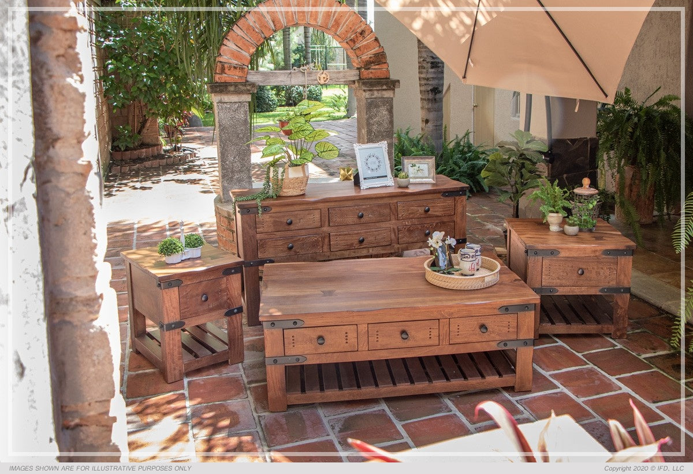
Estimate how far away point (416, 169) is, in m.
5.738
